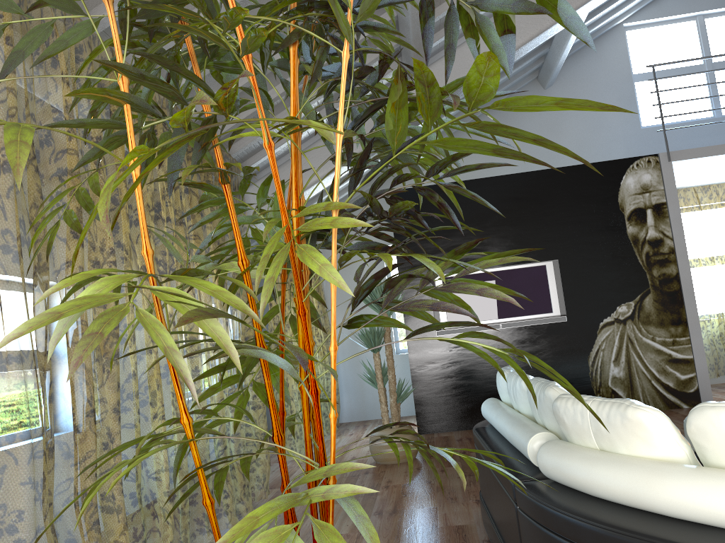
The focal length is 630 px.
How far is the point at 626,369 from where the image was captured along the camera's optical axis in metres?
6.35

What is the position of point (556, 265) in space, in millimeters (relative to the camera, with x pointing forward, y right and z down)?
(6477, 2005, -62)

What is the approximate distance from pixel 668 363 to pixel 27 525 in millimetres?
6281

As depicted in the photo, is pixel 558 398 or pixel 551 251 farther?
pixel 551 251

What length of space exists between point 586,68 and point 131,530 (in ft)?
25.3

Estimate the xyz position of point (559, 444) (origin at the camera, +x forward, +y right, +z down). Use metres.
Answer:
(1.91, 0.60, 0.53)

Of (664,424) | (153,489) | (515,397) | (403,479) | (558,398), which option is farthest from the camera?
(153,489)

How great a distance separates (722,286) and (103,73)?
13.6 m

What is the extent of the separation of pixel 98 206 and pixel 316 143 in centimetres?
484

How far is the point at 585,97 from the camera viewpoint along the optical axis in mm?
8347

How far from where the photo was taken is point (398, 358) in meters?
8.26

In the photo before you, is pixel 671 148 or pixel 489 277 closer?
pixel 489 277

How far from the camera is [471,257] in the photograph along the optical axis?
663 centimetres

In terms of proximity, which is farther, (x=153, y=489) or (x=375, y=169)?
(x=153, y=489)

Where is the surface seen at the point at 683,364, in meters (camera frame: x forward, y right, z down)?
(6.30, 3.22, 0.93)

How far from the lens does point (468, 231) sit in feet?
21.8

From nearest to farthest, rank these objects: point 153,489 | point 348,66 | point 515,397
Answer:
point 348,66, point 515,397, point 153,489

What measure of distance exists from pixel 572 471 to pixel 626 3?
777 cm

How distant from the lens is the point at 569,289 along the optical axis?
6.49m

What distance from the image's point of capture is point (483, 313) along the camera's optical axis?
6510mm

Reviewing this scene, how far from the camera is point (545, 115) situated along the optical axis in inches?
330

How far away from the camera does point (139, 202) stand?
3.24 feet

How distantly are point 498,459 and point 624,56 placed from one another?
831 centimetres
